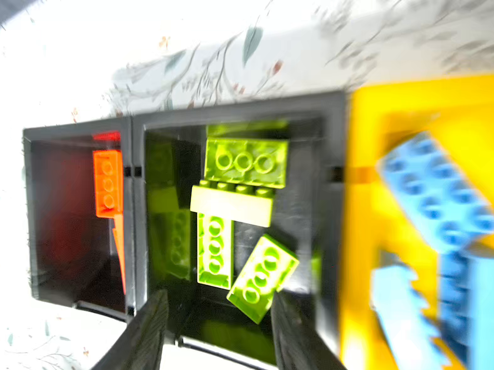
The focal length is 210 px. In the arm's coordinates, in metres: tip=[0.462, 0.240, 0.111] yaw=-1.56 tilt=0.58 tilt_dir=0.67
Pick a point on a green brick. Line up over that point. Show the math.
Green brick: pixel (271, 264)
Going straight down, the gripper lands at: (260, 249)
Offset right in the image ≈ 0.009 m
Offset up in the image ≈ -0.011 m
Image right, in the arm's axes = (cos(yaw), sin(yaw)) = (cos(-1.56), sin(-1.56)) = (0.011, -1.000)
Image up, in the arm's axes = (-sin(yaw), cos(yaw)) = (1.000, 0.011)
Move = offset right × image right + offset up × image up = 0.009 × (0.011, -1.000) + (-0.011) × (1.000, 0.011) = (-0.011, -0.009) m
Target = tip + move = (0.462, 0.240) + (-0.011, -0.009) = (0.451, 0.231) m
Distance to move = √((-0.011)² + (-0.009)²) = 0.014 m
Lined up before moving (within 0.02 m)? 0.014 < 0.02, so yes
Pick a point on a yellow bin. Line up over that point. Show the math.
Yellow bin: pixel (454, 102)
Going straight down, the gripper lands at: (260, 249)
Offset right in the image ≈ 0.086 m
Offset up in the image ≈ 0.080 m
Image right, in the arm's axes = (cos(yaw), sin(yaw)) = (cos(-1.56), sin(-1.56)) = (0.011, -1.000)
Image up, in the arm's axes = (-sin(yaw), cos(yaw)) = (1.000, 0.011)
Move = offset right × image right + offset up × image up = 0.086 × (0.011, -1.000) + 0.080 × (1.000, 0.011) = (0.081, -0.085) m
Target = tip + move = (0.462, 0.240) + (0.081, -0.085) = (0.543, 0.155) m
Distance to move = √(0.081² + (-0.085)²) = 0.117 m
Lined up before moving (within 0.02 m)? 0.117 ≥ 0.02, so no
